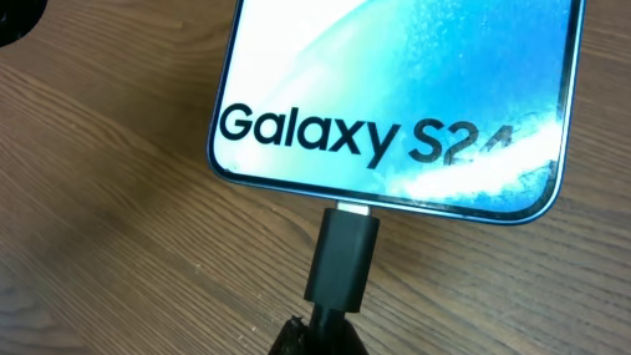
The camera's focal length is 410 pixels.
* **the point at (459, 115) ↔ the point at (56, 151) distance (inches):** 16.5
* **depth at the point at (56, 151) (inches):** 15.5
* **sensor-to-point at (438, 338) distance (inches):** 9.9
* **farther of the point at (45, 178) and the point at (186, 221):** point at (45, 178)
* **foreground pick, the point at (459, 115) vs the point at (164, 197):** point at (459, 115)
